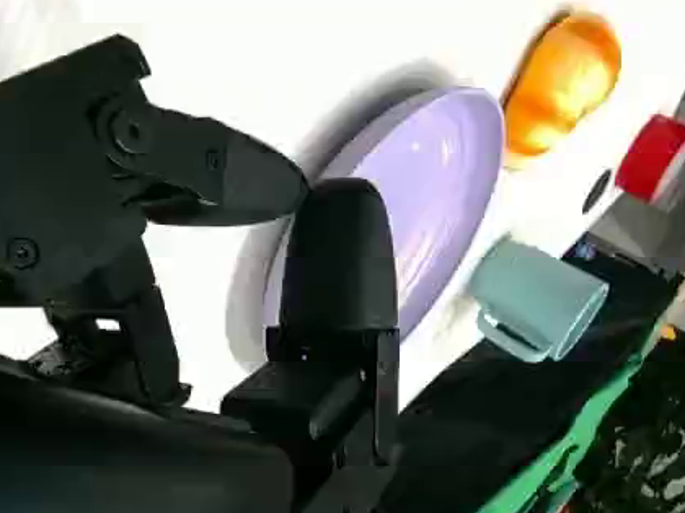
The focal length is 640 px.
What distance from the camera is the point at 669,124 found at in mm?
767

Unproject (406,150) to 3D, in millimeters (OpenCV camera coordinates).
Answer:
(33, -55, 342)

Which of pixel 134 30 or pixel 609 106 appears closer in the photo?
pixel 134 30

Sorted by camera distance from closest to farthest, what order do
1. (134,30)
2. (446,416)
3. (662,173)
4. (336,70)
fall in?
(134,30)
(336,70)
(662,173)
(446,416)

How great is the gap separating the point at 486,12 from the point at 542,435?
2.565 feet

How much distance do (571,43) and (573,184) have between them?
0.918 feet

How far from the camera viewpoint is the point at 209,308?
286 millimetres

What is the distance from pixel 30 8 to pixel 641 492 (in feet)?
15.733

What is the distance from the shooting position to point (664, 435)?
4.048 meters

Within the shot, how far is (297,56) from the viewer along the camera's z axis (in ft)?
0.823

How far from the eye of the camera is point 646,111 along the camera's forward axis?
73.7cm

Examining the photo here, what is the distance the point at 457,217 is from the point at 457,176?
0.107ft

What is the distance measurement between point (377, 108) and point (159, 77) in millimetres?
133

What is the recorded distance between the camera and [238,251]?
0.282 m

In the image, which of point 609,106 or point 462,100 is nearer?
point 462,100

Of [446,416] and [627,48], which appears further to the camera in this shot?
[446,416]

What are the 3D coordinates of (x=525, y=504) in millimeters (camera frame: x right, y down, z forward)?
(312, 423, 1072)

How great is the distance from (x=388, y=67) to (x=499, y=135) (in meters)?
0.105

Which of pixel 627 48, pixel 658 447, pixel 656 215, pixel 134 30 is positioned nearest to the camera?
pixel 134 30

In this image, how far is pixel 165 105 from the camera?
8.34 inches

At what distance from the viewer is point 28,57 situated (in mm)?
168

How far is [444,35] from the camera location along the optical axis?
32.8 centimetres

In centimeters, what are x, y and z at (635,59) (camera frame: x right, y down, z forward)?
(26.0, -17.5, 60.3)
